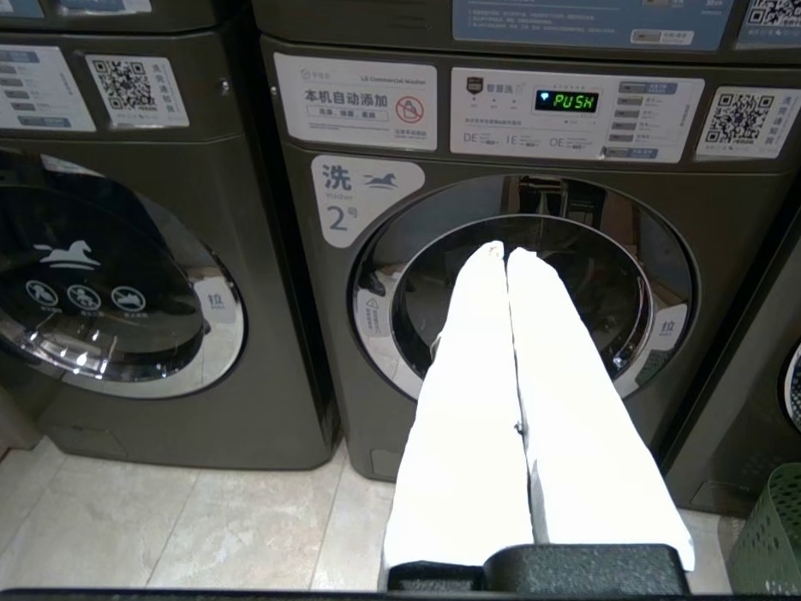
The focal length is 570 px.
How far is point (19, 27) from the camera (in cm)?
62.8
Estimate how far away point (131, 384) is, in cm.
108.1
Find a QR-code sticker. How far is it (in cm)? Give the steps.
Location: (134, 80)
Opposite edges: (137, 57), (137, 127)
Apparent size = 127 - 57 = 70 px
True size ≈ 8.7 cm
Depth = focal length · true size / apparent size = 570 · 8.7 / 70 = 70.8 cm
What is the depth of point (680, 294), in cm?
84.7
